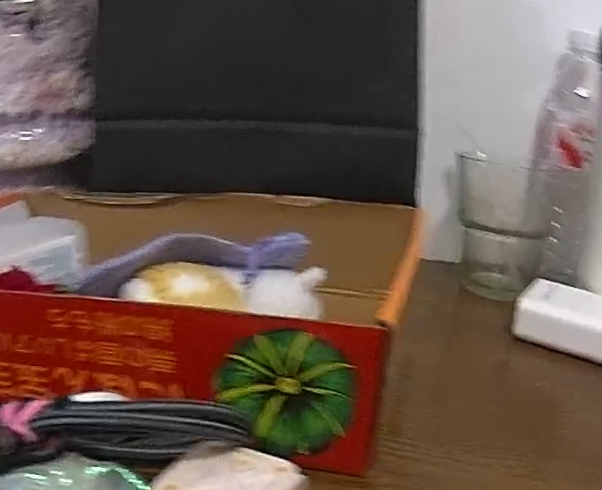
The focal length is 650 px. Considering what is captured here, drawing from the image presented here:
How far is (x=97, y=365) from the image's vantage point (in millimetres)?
277

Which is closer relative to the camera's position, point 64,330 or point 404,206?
point 64,330

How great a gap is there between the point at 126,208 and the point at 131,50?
0.422ft

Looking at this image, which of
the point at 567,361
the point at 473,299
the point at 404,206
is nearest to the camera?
the point at 567,361

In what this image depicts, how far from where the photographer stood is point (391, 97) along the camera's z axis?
467 mm

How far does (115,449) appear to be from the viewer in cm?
20.4

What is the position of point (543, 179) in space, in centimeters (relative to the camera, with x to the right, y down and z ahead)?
(18.1, -5.7, 47.0)

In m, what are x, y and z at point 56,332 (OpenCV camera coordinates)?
(-0.109, 0.036, 0.277)

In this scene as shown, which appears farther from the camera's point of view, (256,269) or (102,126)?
(102,126)

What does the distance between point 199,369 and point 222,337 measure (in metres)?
0.019

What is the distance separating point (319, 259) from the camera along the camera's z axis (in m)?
0.481

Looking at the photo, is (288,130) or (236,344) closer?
(236,344)

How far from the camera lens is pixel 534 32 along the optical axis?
0.554m

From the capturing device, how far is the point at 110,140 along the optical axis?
509mm

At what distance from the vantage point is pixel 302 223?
0.477 m

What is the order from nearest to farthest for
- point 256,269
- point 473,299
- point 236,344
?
point 236,344, point 256,269, point 473,299

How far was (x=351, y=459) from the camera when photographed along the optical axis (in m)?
0.265

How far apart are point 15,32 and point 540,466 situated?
1.598ft

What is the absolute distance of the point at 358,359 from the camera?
24.9 cm

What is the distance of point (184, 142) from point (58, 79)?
124 mm

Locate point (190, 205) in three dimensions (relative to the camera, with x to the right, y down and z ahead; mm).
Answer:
(-83, -31, 495)

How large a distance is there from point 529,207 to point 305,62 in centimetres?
19.5

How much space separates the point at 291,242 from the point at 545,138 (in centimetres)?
29.4
